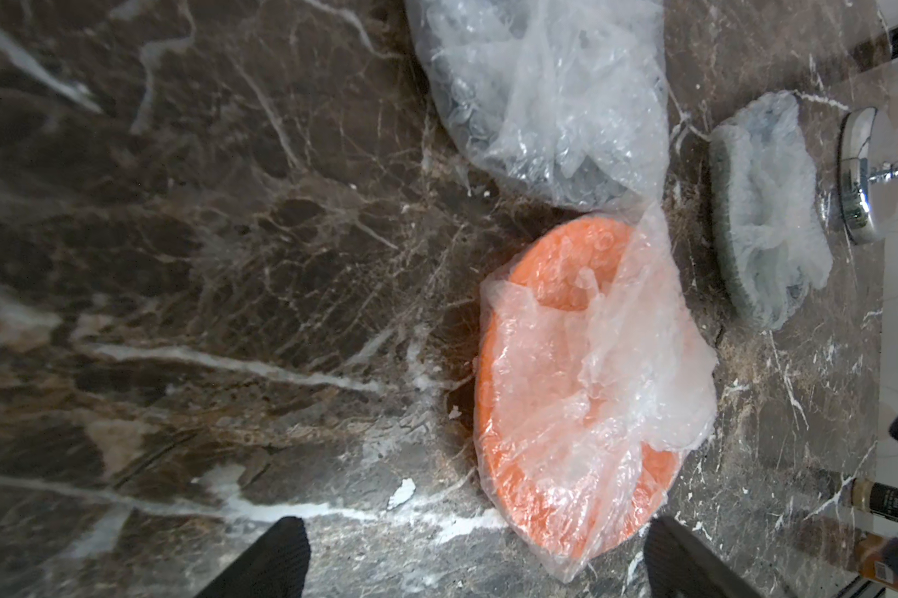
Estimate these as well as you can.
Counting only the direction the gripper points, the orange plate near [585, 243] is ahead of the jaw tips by 10 centimetres.
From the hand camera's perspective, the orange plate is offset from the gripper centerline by 5 centimetres up.
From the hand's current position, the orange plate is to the right.
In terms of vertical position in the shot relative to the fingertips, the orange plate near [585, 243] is further up.
